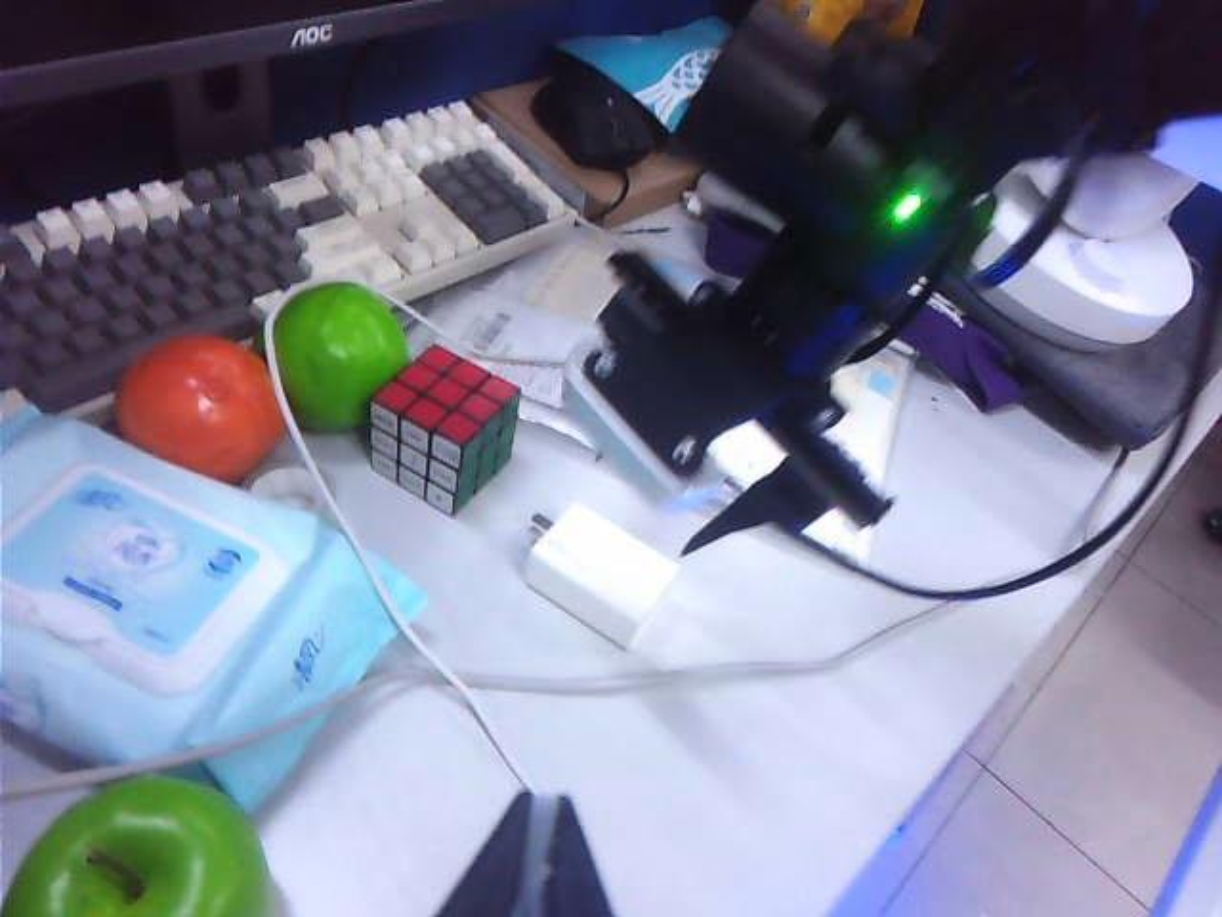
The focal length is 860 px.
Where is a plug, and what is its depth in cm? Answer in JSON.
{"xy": [587, 564], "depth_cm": 44.5}
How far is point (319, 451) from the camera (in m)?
0.49
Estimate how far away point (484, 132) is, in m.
0.66
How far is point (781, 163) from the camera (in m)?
0.29
